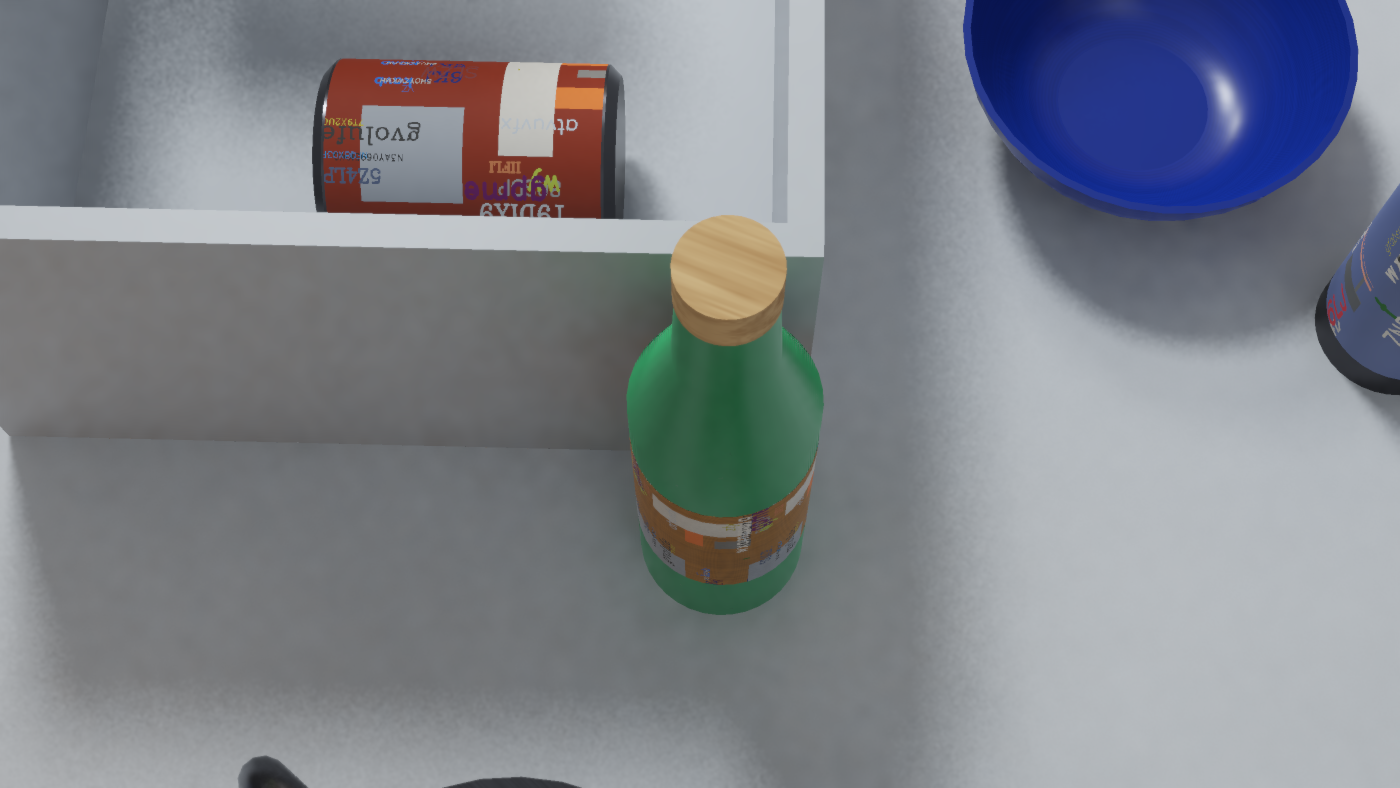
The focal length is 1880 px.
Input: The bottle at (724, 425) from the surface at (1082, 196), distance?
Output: About 225 millimeters
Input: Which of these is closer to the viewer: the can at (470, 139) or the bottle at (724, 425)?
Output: The bottle
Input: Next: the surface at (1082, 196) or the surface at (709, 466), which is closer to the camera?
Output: The surface at (709, 466)
